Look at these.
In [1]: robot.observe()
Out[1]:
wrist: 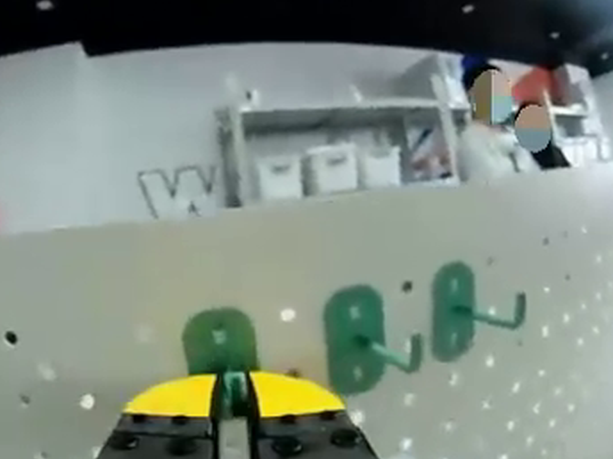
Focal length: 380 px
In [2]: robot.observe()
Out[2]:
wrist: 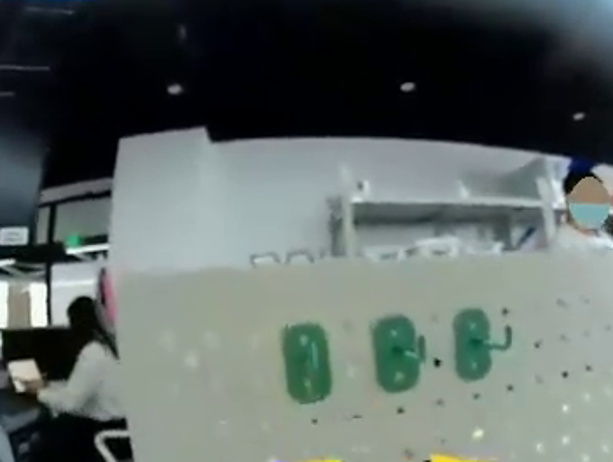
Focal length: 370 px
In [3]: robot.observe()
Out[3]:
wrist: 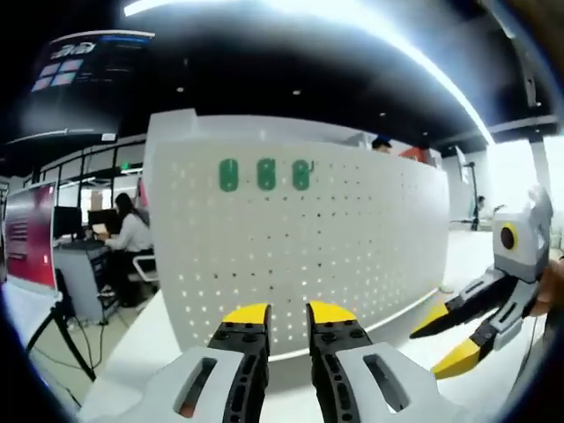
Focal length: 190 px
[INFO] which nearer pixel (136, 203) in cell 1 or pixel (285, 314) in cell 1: pixel (285, 314) in cell 1
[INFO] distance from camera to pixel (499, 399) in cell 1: 17.4 cm
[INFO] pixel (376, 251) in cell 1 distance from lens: 14.7 cm
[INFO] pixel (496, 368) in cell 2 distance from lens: 20.0 cm
